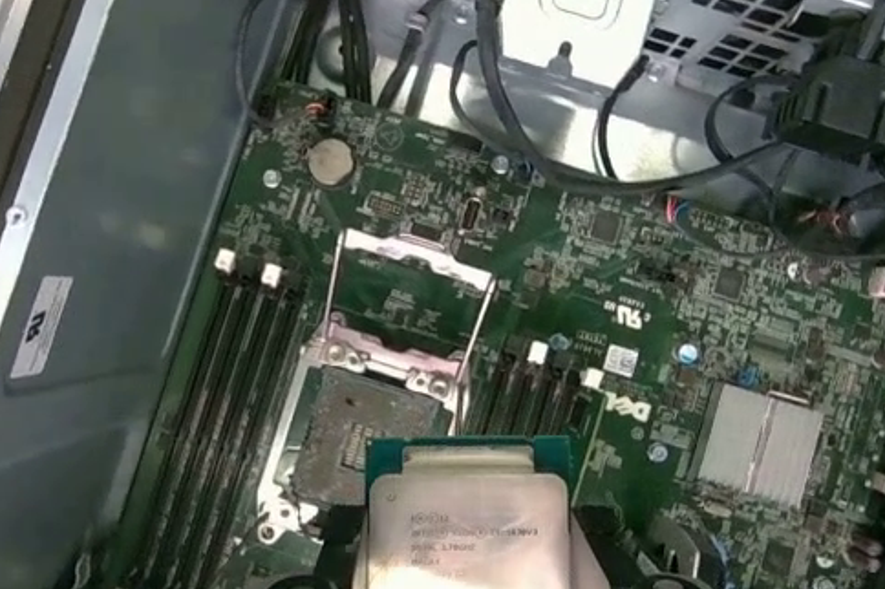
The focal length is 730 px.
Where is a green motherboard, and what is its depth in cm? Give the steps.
Pixel: (719, 392)
Endpoints: (184, 329), (856, 525)
Size in pixels = √((856 − 184)² + (525 − 329)²) = 700 px
Physical size ≈ 30.0 cm
Distance = focal length × physical size / size in pixels = 730 × 30.0 / 700 = 31.3 cm
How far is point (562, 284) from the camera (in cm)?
31.5
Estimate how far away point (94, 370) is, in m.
0.249
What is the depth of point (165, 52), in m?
0.225
